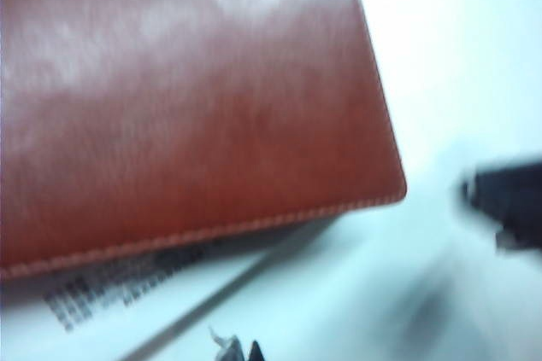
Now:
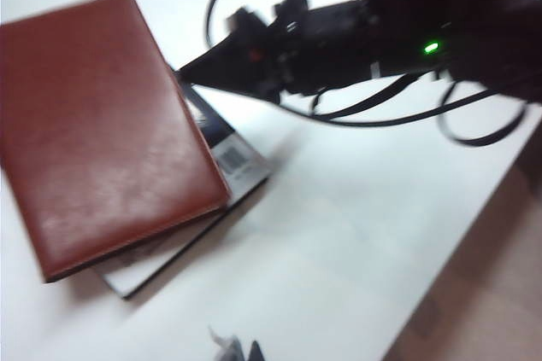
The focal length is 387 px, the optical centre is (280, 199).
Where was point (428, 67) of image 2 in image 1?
moved
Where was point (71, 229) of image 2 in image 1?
out of view
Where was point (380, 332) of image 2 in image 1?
out of view
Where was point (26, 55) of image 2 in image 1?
out of view
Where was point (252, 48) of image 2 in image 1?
moved
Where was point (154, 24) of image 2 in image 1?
out of view
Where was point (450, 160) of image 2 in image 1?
out of view
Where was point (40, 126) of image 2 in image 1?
out of view
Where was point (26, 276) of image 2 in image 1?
out of view
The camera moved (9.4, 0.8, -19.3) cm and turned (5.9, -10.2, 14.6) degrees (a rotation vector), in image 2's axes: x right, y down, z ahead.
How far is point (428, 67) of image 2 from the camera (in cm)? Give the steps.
Same point in image 1: it moved, so can't triangulate
Depth ~ 25.9 cm
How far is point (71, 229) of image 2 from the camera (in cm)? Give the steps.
Same point in image 1: out of view, so can't triangulate
Depth ~ 28.5 cm
